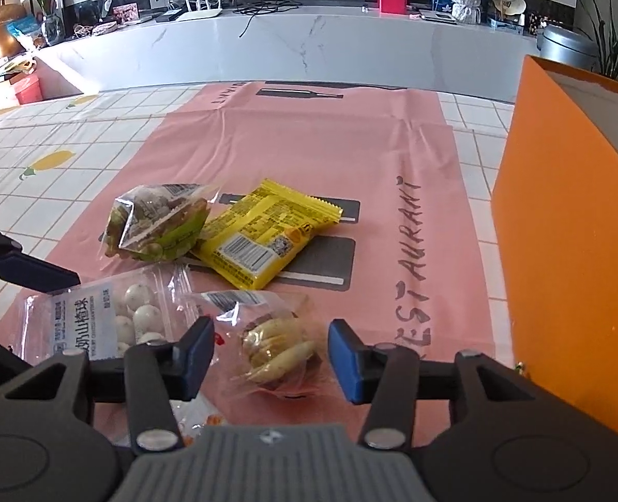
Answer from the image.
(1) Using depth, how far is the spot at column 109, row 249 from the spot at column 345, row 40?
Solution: 150.4 centimeters
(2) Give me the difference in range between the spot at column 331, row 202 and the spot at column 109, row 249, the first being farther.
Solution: 4.6 centimeters
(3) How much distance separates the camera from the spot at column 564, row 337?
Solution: 13.0 centimeters
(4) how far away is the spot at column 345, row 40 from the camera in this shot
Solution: 142.7 centimeters
